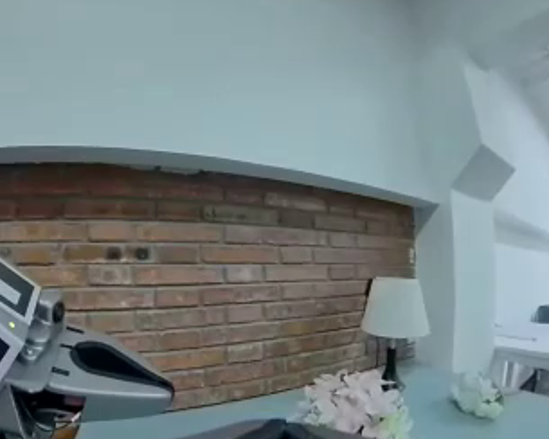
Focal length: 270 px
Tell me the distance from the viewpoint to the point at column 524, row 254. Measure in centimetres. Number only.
168.8

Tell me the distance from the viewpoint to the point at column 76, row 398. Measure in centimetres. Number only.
13.6

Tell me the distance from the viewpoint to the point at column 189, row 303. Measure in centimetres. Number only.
66.3

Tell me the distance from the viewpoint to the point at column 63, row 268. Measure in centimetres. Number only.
55.4

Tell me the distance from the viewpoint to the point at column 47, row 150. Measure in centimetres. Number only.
50.0

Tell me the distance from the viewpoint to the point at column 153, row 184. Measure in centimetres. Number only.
68.5

